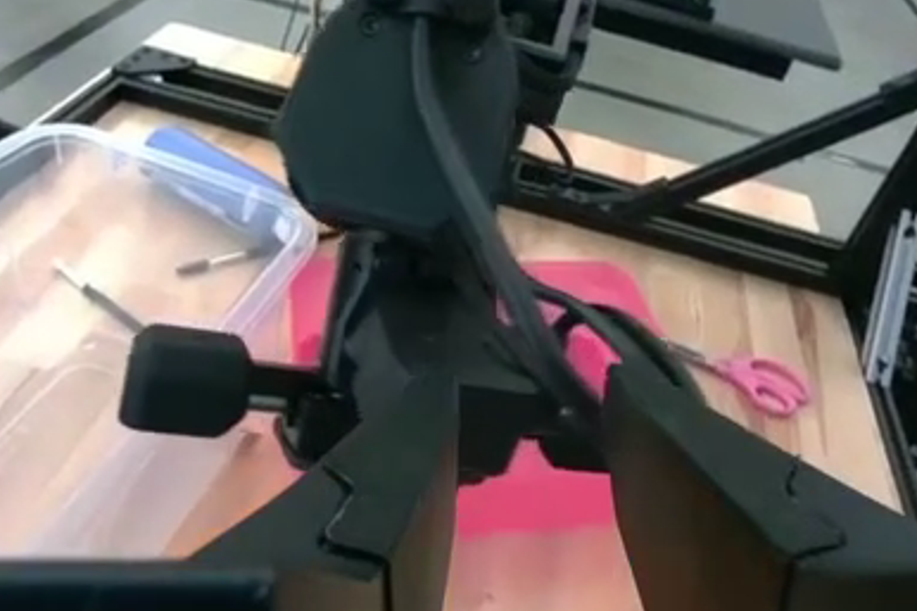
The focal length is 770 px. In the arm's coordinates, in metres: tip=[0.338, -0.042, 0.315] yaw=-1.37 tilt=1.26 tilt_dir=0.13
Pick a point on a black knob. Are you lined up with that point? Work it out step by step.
Black knob: at (186, 376)
Where the gripper would land, going straight down: below the image
Offset right in the image: about -0.078 m
Offset up in the image: about 0.095 m
Image right, in the arm's axes = (cos(yaw), sin(yaw)) = (cos(-1.37), sin(-1.37)) = (0.199, -0.980)
Image up, in the arm's axes = (-sin(yaw), cos(yaw)) = (0.980, 0.199)
Move = offset right * image right + offset up * image up = -0.078 * (0.199, -0.980) + 0.095 * (0.980, 0.199) = (0.078, 0.095) m
Goal = tip + move = (0.338, -0.042) + (0.078, 0.095) = (0.416, 0.053) m
Distance to move = sqrt(0.078^2 + 0.095^2) = 0.123 m
Lined up (within 0.02 m)? 0.123 >= 0.02, so no
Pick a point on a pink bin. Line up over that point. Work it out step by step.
Pink bin: at (538, 500)
Where the gripper would land, going straight down: below the image
Offset right in the image: about 0.102 m
Offset up in the image: about 0.213 m
Image right, in the arm's axes = (cos(yaw), sin(yaw)) = (cos(-1.37), sin(-1.37)) = (0.199, -0.980)
Image up, in the arm's axes = (-sin(yaw), cos(yaw)) = (0.980, 0.199)
Move = offset right * image right + offset up * image up = 0.102 * (0.199, -0.980) + 0.213 * (0.980, 0.199) = (0.229, -0.058) m
Goal = tip + move = (0.338, -0.042) + (0.229, -0.058) = (0.567, -0.100) m
Distance to move = sqrt(0.229^2 + (-0.058)^2) = 0.236 m
Already lined up (within 0.02 m)? 0.236 >= 0.02, so no
